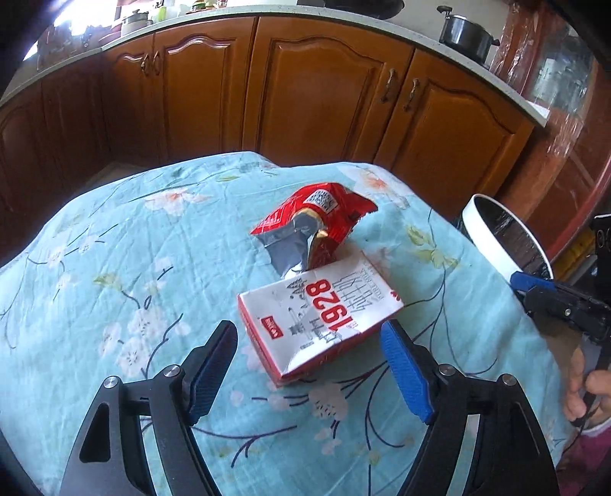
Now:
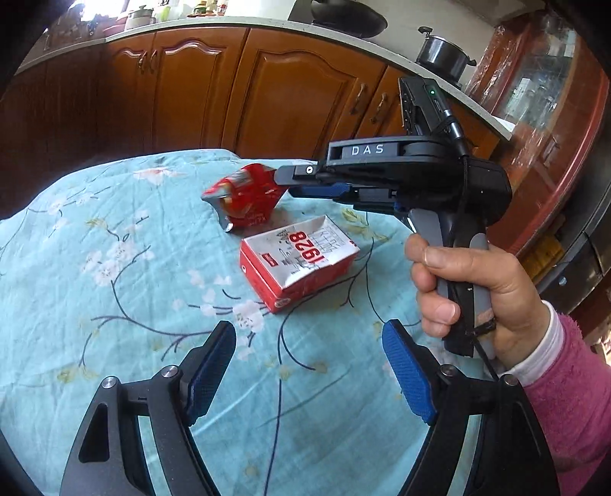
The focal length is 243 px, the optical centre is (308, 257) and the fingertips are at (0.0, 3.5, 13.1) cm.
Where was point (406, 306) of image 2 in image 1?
[484, 347]
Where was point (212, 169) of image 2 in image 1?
[245, 187]
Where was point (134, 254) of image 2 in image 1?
[163, 328]
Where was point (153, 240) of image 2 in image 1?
[185, 305]
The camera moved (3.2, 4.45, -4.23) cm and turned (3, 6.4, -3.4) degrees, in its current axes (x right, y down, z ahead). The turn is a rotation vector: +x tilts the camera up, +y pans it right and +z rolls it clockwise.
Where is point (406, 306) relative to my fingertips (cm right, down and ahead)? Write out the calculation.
In image 1: (484, 347)
Lens distortion: too large to triangulate
Depth by eye: about 19.5 cm
Right of the camera: about 8.6 cm
Down from the camera: about 4.2 cm
From the fingertips = (right, down, depth) - fingertips = (8.6, 4.2, 19.5) - (0.0, 3.5, 13.1) = (8.6, 0.7, 6.4) cm
If I closed now, would that point be between the fingertips? no
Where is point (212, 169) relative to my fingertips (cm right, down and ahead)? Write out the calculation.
In image 1: (245, 187)
Lens distortion: too large to triangulate
Depth by eye: about 25.6 cm
Right of the camera: about -11.3 cm
Down from the camera: about -10.3 cm
From the fingertips = (right, down, depth) - fingertips = (-11.3, -10.3, 25.6) - (0.0, 3.5, 13.1) = (-11.3, -13.8, 12.5) cm
If I closed now, would that point be between the fingertips? no
